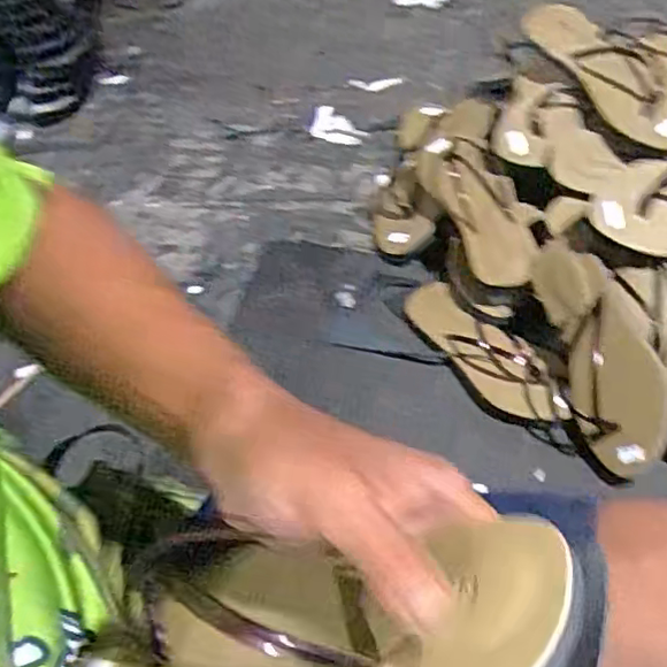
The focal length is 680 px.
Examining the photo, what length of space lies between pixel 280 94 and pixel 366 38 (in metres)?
0.20

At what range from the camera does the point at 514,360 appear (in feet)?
2.22

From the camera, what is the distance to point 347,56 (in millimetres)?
1165

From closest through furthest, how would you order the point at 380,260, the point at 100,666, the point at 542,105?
the point at 100,666
the point at 542,105
the point at 380,260

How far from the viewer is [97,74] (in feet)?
3.79

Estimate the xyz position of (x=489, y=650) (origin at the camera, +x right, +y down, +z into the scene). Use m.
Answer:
(0.048, 0.098, 0.194)

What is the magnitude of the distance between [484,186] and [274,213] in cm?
29.1

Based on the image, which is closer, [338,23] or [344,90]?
[344,90]

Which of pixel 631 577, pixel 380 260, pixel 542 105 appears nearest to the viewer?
pixel 631 577

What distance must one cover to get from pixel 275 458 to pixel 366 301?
0.56 m

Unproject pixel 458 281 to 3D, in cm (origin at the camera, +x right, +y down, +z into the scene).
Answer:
(14.9, -5.8, 77.2)

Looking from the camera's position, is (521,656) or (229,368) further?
(229,368)

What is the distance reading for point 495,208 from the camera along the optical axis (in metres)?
0.76

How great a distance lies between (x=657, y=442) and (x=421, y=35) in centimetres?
85.3

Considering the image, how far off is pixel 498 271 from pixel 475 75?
17.69 inches

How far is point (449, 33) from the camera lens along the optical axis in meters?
1.17

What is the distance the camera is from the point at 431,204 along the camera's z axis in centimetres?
81.5

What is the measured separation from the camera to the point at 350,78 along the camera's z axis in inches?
43.88

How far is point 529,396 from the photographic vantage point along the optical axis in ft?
2.23

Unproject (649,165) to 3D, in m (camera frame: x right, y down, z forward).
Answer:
(0.321, -0.171, 0.647)

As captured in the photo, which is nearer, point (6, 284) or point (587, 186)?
point (6, 284)

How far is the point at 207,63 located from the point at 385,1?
32.4 centimetres

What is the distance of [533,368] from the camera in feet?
2.23
